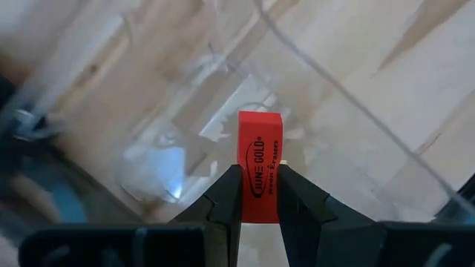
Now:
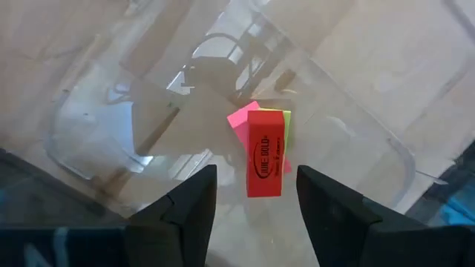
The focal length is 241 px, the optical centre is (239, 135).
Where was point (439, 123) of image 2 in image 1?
[417, 179]
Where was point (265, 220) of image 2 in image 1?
[267, 249]
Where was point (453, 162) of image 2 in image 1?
[434, 217]
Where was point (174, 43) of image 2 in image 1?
[208, 109]
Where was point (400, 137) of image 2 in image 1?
[383, 188]
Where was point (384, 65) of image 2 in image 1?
[364, 130]
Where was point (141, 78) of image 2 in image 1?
[184, 132]
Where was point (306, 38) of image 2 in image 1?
[301, 109]
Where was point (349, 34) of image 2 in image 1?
[334, 107]
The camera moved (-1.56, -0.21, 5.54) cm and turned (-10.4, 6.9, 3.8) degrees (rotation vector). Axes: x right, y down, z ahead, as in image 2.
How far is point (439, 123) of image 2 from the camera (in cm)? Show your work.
Match in image 1: (417, 179)
Lens distortion: small
With the camera's turn undone = (417, 179) rotated by (10.4, -6.9, -3.8) degrees = (375, 123)
Shift in x = 375 - 439 = -64 px
Pixels from centre = 375 - 239 = 136 px
Depth = (focal length * move right - pixels from centre * move ahead) / shift = (241 * (-1.56) - 136 * 5.54) / (-64) = (-375.96 - 753.44) / (-64) = -1129.4 / (-64) = 17.6 cm
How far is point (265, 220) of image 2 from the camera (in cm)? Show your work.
Match in image 1: (267, 249)
Lens distortion: small
With the camera's turn undone = (267, 249) rotated by (10.4, -6.9, -3.8) degrees = (243, 198)
Shift in x = 243 - 265 = -22 px
Pixels from centre = 243 - 239 = 4 px
Depth = (focal length * move right - pixels from centre * move ahead) / shift = (241 * (-1.56) - 4 * 5.54) / (-22) = (-375.96 - 22.16) / (-22) = -398.12 / (-22) = 18.1 cm
